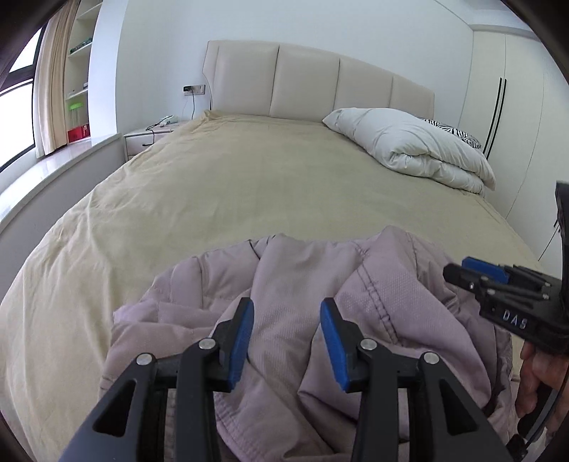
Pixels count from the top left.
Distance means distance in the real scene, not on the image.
| d(the spot at 171,113, the spot at 121,264) | 1697 millimeters |
| the spot at 432,134 / the spot at 271,386 distance | 1046 millimeters |
| lens-to-spot at 432,134 distance | 698 millimeters |
